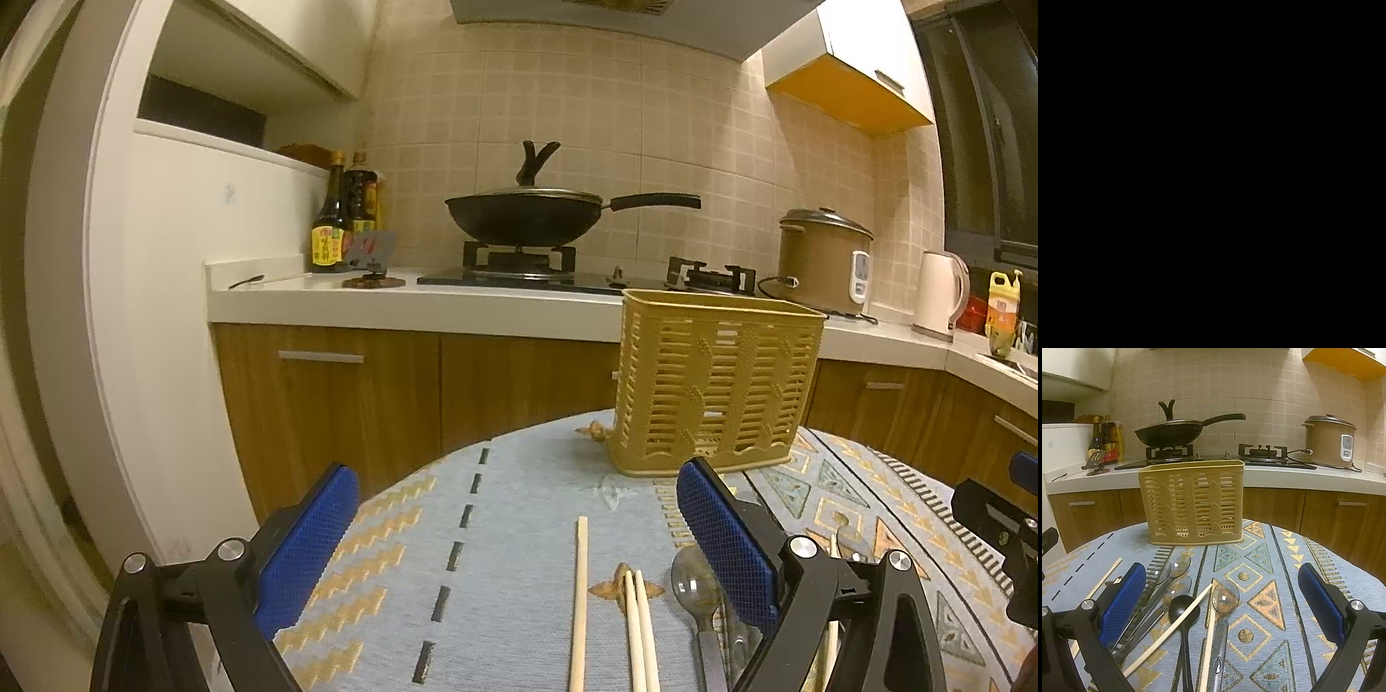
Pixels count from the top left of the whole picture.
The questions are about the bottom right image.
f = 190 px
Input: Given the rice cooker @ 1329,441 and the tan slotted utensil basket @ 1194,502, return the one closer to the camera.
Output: the tan slotted utensil basket
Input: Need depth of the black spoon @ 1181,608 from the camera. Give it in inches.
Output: 8 inches
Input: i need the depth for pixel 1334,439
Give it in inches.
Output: 25 inches
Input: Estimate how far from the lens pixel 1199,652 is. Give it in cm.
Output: 16 centimetres
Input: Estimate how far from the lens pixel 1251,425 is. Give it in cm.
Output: 97 centimetres
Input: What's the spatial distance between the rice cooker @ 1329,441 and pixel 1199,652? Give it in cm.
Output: 87 centimetres
